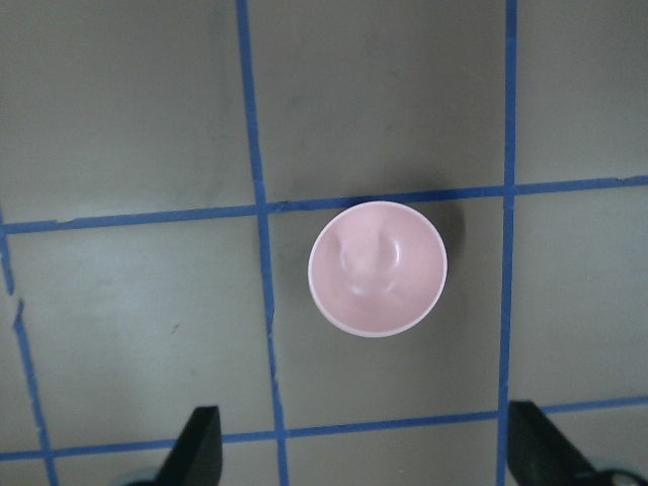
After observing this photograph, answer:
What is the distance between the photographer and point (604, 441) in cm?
50.9

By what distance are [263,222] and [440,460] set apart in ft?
1.045

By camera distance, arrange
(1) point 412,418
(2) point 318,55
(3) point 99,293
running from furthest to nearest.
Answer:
(1) point 412,418 > (3) point 99,293 > (2) point 318,55

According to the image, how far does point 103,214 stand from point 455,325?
0.353 m

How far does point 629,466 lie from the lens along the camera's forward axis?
518 mm

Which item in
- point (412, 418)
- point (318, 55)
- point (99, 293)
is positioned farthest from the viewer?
point (412, 418)

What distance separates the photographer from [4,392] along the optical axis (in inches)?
18.28

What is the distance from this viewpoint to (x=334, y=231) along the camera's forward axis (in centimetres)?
43.6

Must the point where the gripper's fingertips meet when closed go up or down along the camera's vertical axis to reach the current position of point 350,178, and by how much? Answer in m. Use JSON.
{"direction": "up", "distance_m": 0.119}

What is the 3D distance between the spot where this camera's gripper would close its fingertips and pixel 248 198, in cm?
30.3

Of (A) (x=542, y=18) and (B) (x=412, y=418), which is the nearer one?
(A) (x=542, y=18)

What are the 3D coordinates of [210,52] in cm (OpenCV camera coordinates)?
(-9.9, -16.6, 40.5)

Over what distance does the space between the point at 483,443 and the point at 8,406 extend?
0.491 metres

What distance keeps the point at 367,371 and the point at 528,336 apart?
16.7 centimetres

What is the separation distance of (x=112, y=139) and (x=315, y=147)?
0.180 metres

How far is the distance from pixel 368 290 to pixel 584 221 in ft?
0.721

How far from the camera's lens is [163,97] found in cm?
41.1

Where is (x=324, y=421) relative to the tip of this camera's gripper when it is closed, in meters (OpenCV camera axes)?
(-0.013, 0.126, 0.328)

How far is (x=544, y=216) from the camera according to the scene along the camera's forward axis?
0.451 m

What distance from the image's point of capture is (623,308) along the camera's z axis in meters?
0.475

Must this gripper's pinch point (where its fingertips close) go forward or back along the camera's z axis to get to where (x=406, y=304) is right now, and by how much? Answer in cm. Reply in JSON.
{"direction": "forward", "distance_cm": 27.2}

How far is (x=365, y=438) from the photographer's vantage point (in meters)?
0.495

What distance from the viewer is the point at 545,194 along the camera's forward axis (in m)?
0.446

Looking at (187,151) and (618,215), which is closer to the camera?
(187,151)

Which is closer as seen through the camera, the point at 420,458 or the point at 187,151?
the point at 187,151

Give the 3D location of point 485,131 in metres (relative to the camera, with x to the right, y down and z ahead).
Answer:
(0.147, -0.104, 0.430)

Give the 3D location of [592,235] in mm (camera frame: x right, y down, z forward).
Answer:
(260, -9, 457)
